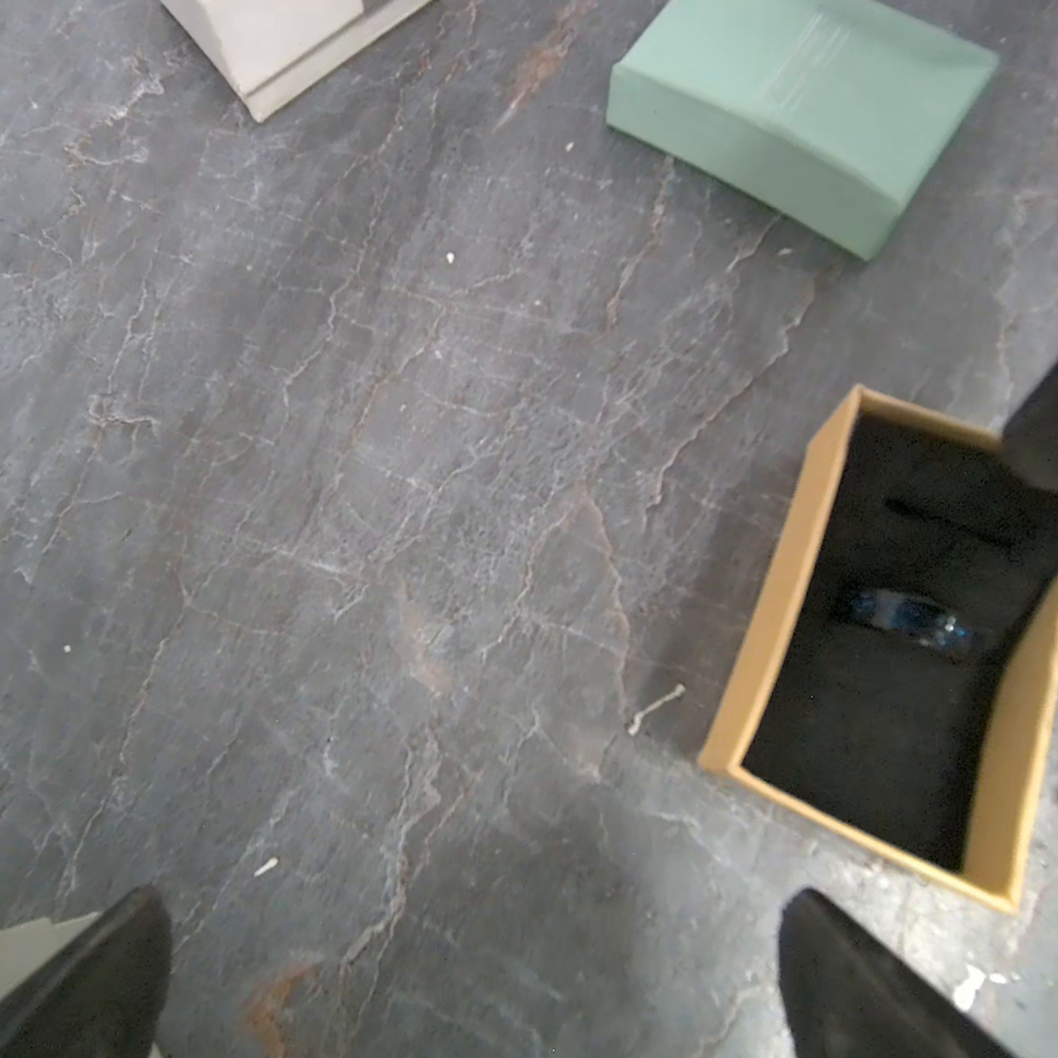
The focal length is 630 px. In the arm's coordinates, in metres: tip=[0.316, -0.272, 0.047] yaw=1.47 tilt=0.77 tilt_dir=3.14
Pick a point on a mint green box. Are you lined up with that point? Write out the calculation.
Mint green box: pixel (787, 85)
Going straight down, the gripper lands at: (496, 863)
Gap right in the picture ≈ 0.077 m
Gap up in the picture ≈ 0.172 m
Picture right, in the arm's axes = (cos(yaw), sin(yaw)) = (cos(1.47), sin(1.47)) = (0.101, 0.995)
Picture up, in the arm's axes = (-sin(yaw), cos(yaw)) = (-0.995, 0.101)
Move = gap right · picture right + gap up · picture up = 0.077 · (0.101, 0.995) + 0.172 · (-0.995, 0.101) = (-0.163, 0.094) m
Target = tip + move = (0.316, -0.272) + (-0.163, 0.094) = (0.153, -0.178) m
Length of the move = √((-0.163)² + 0.094²) = 0.188 m
Lined up (within 0.02 m)? 0.188 ≥ 0.02, so no
